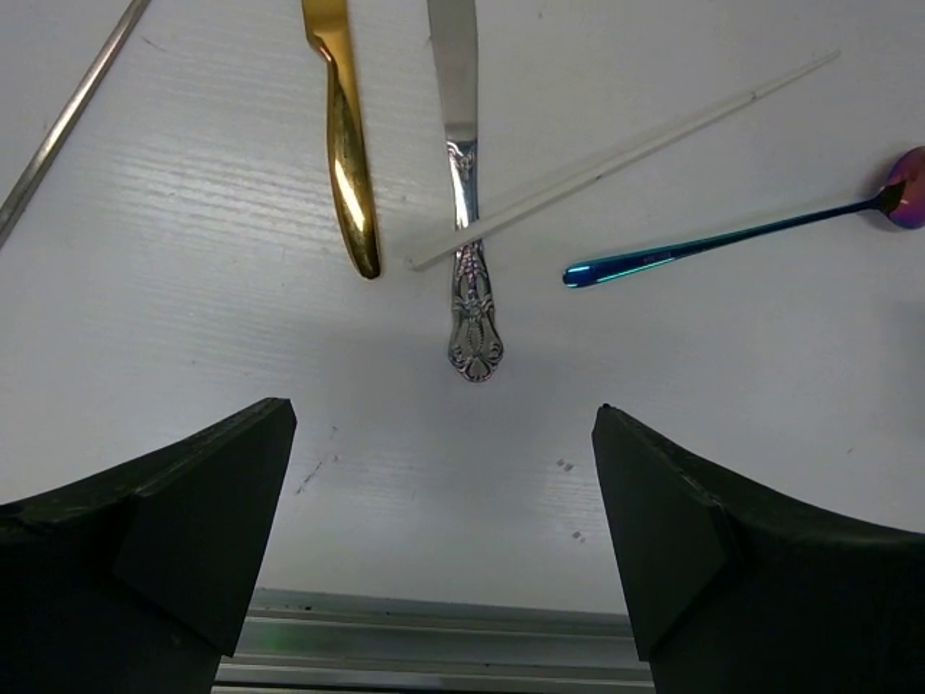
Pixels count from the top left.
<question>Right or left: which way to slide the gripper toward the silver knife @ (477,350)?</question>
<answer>right</answer>
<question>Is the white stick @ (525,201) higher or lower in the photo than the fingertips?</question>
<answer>higher</answer>
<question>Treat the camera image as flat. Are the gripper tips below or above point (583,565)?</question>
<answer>above</answer>
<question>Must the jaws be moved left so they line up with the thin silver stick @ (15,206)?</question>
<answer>yes</answer>
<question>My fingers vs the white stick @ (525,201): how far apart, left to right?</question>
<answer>right 3.4 cm</answer>
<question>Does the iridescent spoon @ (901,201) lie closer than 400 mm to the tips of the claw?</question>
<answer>yes</answer>
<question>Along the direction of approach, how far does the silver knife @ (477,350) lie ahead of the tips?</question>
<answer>9.3 cm</answer>
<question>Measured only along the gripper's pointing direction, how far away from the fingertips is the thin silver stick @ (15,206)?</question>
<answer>11.6 cm</answer>
